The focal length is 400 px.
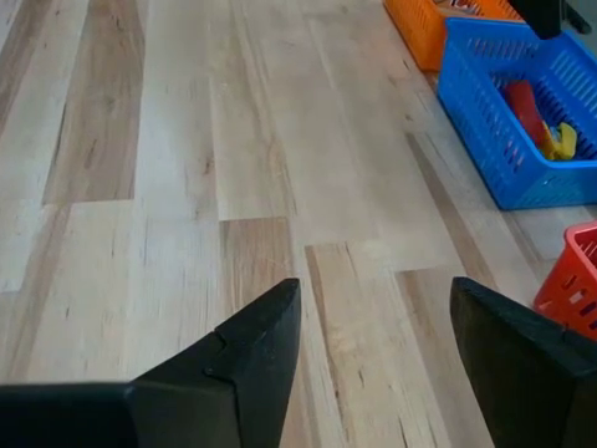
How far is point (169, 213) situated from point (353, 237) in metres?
0.10

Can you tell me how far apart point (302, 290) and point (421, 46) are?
9.67 inches

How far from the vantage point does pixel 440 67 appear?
308 mm

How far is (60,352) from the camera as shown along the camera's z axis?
0.18 meters

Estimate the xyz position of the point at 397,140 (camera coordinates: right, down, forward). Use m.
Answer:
(0.072, -0.061, 0.285)

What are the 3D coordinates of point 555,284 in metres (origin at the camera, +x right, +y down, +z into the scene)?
(0.129, 0.030, 0.188)

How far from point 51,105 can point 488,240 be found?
28.6cm

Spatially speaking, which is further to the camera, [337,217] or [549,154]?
[549,154]

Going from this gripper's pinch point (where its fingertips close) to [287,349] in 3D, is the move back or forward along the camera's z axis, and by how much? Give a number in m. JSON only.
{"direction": "back", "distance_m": 0.018}

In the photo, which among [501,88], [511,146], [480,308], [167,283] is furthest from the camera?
[501,88]

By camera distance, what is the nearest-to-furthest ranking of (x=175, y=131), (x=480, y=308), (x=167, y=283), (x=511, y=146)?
(x=480, y=308), (x=167, y=283), (x=511, y=146), (x=175, y=131)

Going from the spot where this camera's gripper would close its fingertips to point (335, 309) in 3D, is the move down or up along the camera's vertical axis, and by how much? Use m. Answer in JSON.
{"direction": "down", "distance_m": 0.024}

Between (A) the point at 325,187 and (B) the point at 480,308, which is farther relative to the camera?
(A) the point at 325,187

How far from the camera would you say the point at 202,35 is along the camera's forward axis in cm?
33.4

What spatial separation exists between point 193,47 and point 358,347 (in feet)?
0.85

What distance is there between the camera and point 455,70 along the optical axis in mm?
282

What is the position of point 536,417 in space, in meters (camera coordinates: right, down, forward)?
(0.040, 0.033, 0.063)

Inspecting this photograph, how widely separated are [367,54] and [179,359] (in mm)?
339

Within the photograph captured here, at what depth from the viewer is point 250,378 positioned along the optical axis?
67 millimetres

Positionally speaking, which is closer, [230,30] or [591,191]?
[591,191]

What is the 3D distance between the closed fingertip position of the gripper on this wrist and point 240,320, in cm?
4.3

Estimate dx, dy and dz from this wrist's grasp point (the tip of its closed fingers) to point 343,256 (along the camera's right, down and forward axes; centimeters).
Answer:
(0.3, 0.0, 11.5)

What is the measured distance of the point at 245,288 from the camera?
20.6 centimetres

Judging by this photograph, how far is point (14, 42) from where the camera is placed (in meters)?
0.30

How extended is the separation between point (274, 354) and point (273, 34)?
1.080ft

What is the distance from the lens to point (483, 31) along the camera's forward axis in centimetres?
29.2

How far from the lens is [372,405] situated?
0.18 metres
